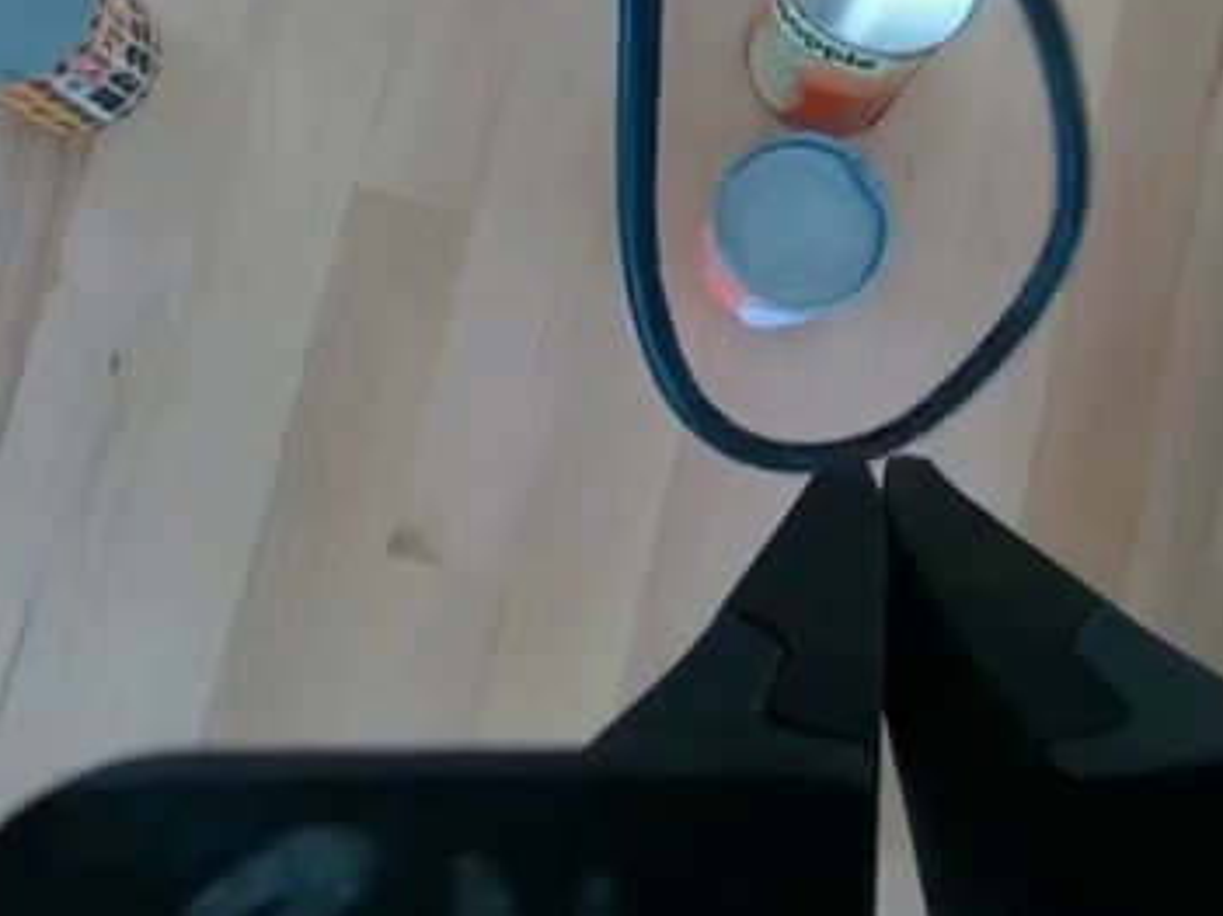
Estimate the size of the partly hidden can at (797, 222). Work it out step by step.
Physical size ~ 6.6 cm
Endpoints: (797, 137), (797, 322)
Apparent size = 322 - 137 = 185 px
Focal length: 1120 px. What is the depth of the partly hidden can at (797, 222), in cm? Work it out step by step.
Distance = focal length * physical size / apparent size = 1120 * 6.6 / 185 = 40.0 cm
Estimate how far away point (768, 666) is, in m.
0.065
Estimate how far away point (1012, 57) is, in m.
0.469
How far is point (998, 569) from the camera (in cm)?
7.9
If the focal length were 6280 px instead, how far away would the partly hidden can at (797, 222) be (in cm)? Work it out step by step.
Distance = focal length * physical size / apparent size = 6280 * 6.6 / 185 = 224.0 cm
